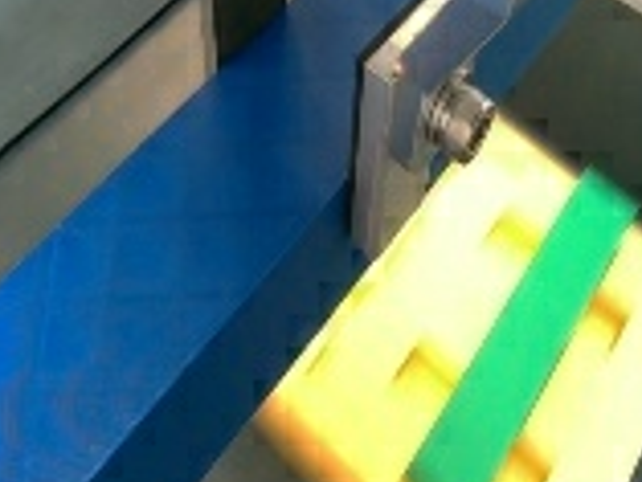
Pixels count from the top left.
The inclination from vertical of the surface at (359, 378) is 85 degrees.
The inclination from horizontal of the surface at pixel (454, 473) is 2 degrees.
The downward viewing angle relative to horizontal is 54 degrees.
